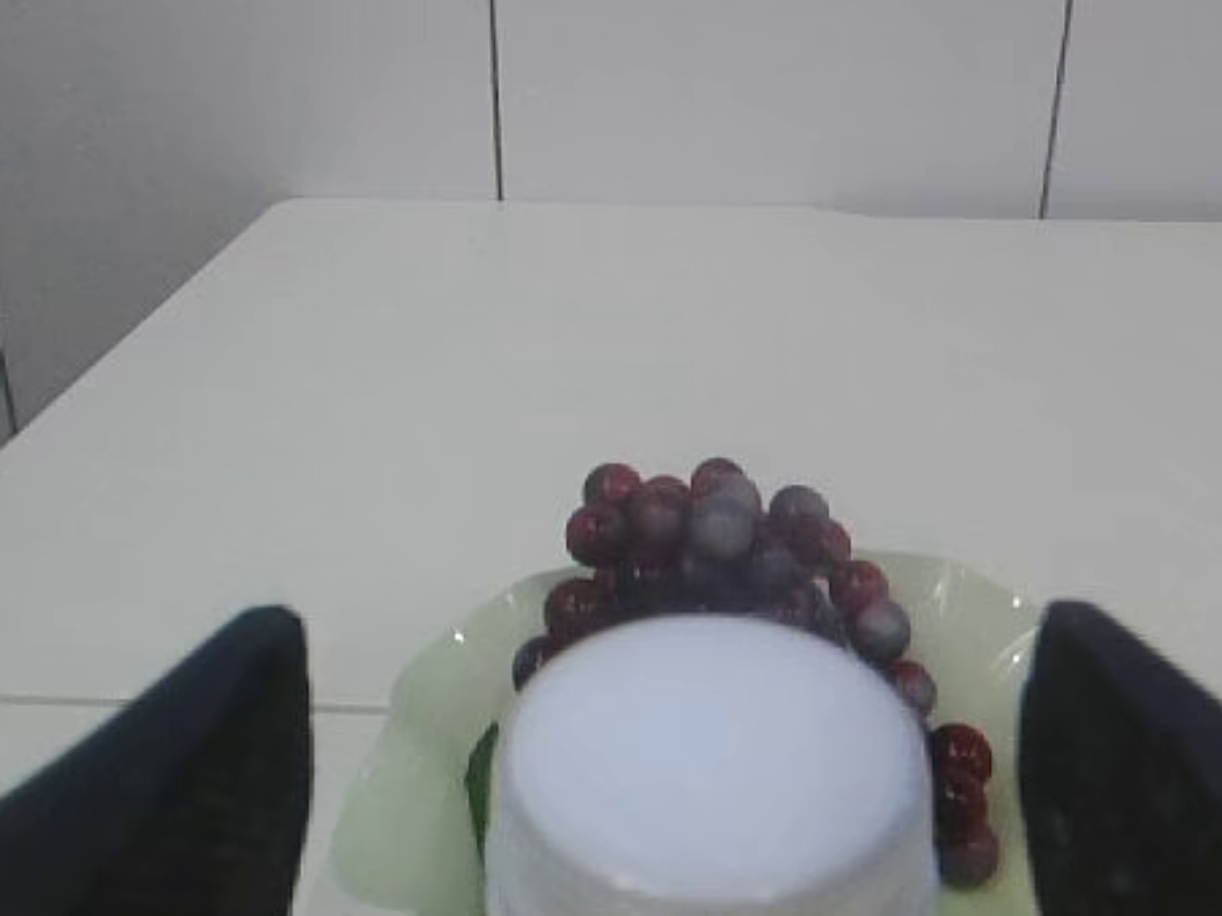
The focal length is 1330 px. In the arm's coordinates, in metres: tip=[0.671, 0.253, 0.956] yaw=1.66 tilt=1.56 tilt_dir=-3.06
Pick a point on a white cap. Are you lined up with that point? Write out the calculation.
White cap: at (713, 779)
Where the gripper would land if it went straight down: (663, 727)
Error right in the picture ≈ 0.004 m
Error up in the picture ≈ -0.006 m
Picture right, in the arm's axes = (cos(yaw), sin(yaw)) = (cos(1.66), sin(1.66)) = (-0.089, 0.996)
Picture up, in the arm's axes = (-sin(yaw), cos(yaw)) = (-0.996, -0.089)
Move = error right * picture right + error up * picture up = 0.004 * (-0.089, 0.996) + (-0.006) * (-0.996, -0.089) = (0.006, 0.005) m
New position = tip + move = (0.671, 0.253) + (0.006, 0.005) = (0.677, 0.258) m
Distance to move = sqrt(0.006^2 + 0.005^2) = 0.008 m
Lined up (within 0.02 m)? 0.008 < 0.02, so yes
